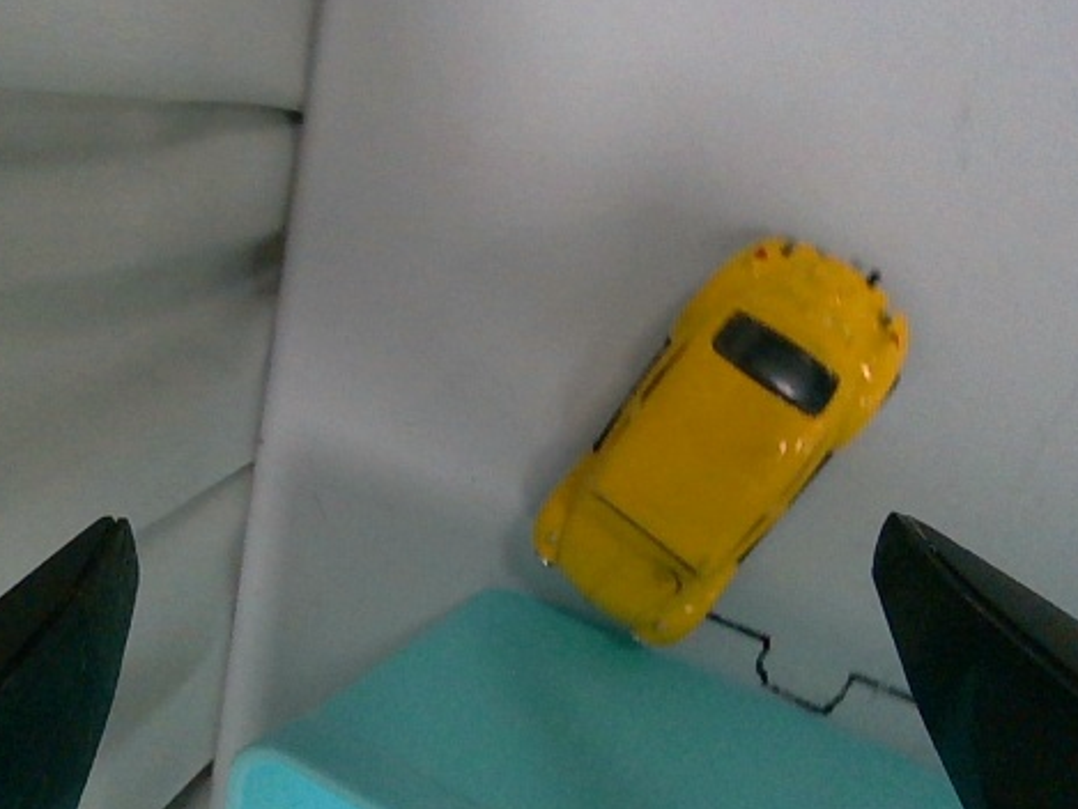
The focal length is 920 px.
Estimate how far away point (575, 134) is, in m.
0.240
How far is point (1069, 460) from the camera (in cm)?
20.1
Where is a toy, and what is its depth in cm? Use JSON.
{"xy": [727, 435], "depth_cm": 19.2}
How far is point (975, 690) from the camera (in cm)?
8.3
